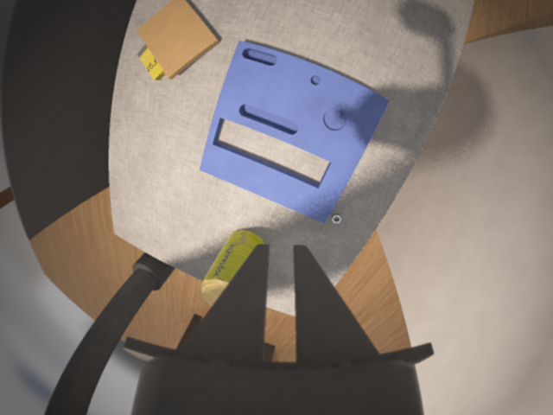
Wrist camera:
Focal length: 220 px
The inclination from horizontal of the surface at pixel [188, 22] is 12°.
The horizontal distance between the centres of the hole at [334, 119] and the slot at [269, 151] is 3.6 inches.
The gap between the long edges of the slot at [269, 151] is 1.5 inches.
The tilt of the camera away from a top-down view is 29°.
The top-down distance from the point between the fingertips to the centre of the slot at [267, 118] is 2.6 inches.
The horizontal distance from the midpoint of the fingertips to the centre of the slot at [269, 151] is 1.7 inches.
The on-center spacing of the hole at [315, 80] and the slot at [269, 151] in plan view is 4.2 inches.
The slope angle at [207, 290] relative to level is 0°.
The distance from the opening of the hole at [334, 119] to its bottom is 0.2 inches.
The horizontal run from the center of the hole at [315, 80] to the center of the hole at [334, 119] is 2.1 inches.
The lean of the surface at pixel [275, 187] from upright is 90°.
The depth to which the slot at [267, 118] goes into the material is 0.6 inches.
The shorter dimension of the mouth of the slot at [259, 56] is 0.6 inches.
